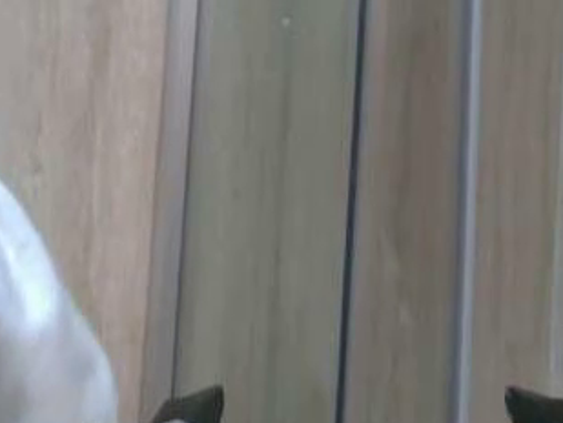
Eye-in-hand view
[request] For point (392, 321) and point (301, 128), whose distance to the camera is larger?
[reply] Ranking point (392, 321) and point (301, 128) by depth, the farther comes out as point (392, 321).
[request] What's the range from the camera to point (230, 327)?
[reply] From the lens, point (230, 327) is about 0.831 m away.
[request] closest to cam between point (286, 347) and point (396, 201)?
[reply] Of the two, point (286, 347) and point (396, 201), the one nearest the camera is point (286, 347).
